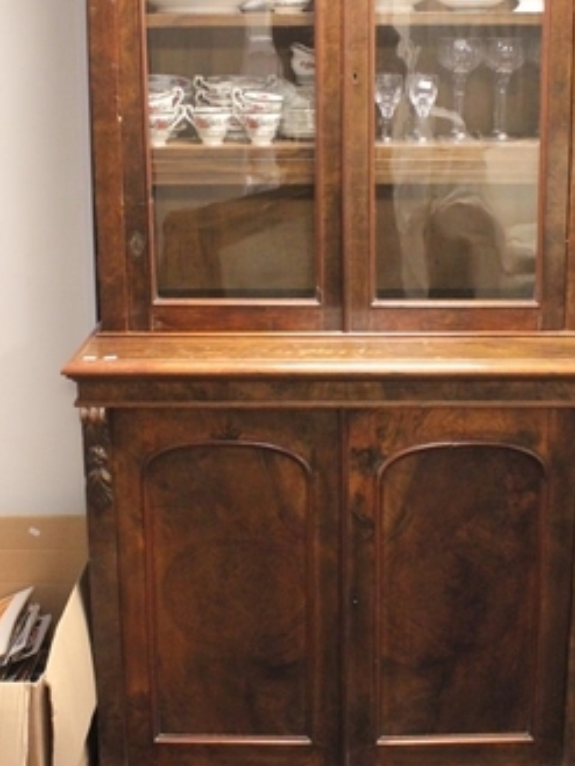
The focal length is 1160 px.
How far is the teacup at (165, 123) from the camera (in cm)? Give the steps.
Edges: (162, 110), (162, 147)
Actual span: about 6.3 cm
Span in the image = 147 - 110 = 37 px
Depth = focal length * actual span / span in the image = 1160 * 6.3 / 37 = 197.5 cm
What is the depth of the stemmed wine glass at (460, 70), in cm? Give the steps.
Edges: (460, 35), (460, 140)
Actual span: about 18.0 cm
Span in the image = 140 - 35 = 105 px
Depth = focal length * actual span / span in the image = 1160 * 18.0 / 105 = 198.9 cm
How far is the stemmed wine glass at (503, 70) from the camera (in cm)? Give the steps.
Edges: (504, 36), (504, 140)
Actual span: about 17.8 cm
Span in the image = 140 - 36 = 104 px
Depth = focal length * actual span / span in the image = 1160 * 17.8 / 104 = 198.5 cm
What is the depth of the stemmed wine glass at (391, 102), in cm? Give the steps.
Edges: (389, 71), (389, 141)
Actual span: about 11.9 cm
Span in the image = 141 - 71 = 70 px
Depth = focal length * actual span / span in the image = 1160 * 11.9 / 70 = 197.2 cm
